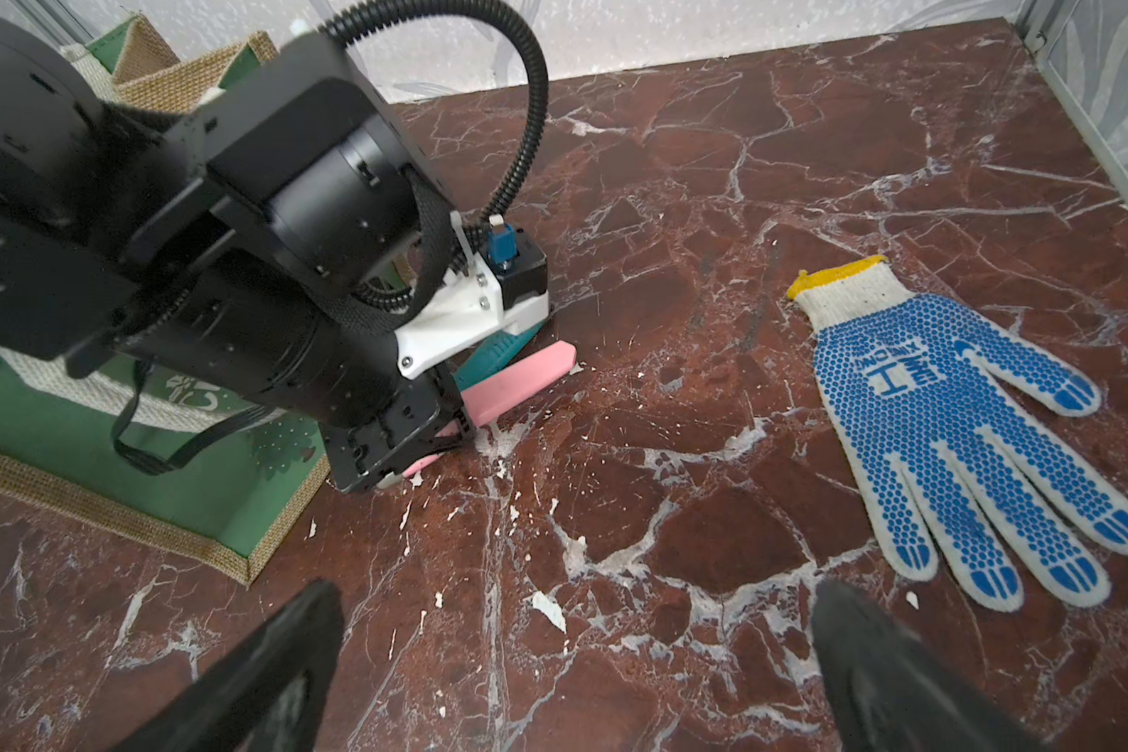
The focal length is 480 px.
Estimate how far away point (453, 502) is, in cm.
34.4
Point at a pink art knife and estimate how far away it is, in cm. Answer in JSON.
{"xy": [519, 376], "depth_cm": 35.1}
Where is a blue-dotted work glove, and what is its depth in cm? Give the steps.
Position in the image: (941, 416)
Opposite edges: (853, 475), (1094, 383)
Span in the image = sqrt((1094 - 853)^2 + (475 - 383)^2) = 258 px
Actual span ≈ 15.2 cm
Distance = focal length * actual span / span in the image = 480 * 15.2 / 258 = 28.3 cm
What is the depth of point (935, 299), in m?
0.335
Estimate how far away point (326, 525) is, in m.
0.357
